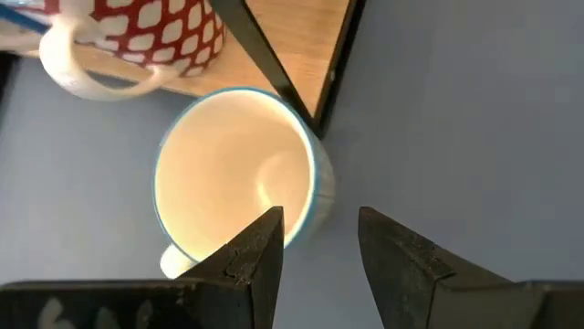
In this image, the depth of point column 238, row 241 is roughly 7.6 centimeters.
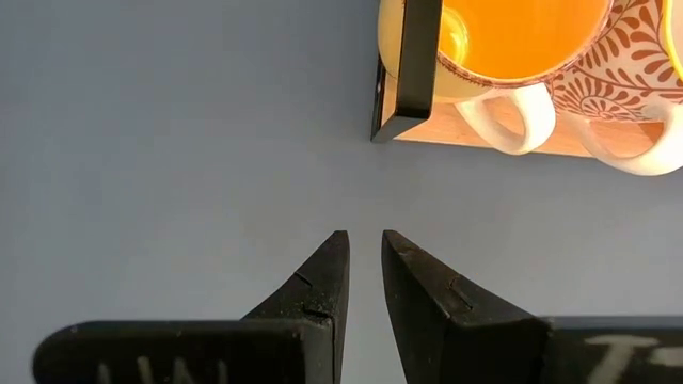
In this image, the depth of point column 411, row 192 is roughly 28.8 centimeters.
